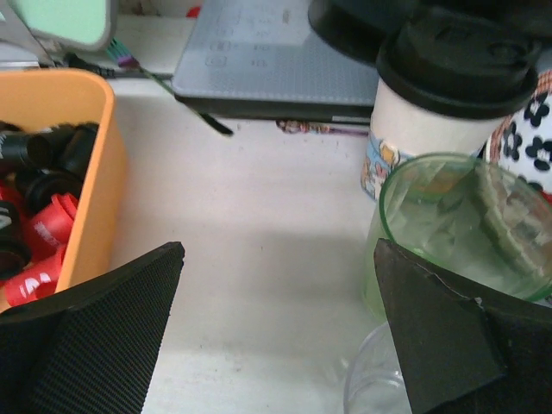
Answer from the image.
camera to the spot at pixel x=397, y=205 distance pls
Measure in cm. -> ~19.8 cm
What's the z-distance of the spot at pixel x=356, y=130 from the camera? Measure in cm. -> ~32.1 cm
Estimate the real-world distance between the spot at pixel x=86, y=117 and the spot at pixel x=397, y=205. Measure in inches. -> ~10.0 in
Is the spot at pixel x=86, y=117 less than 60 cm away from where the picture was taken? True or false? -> true
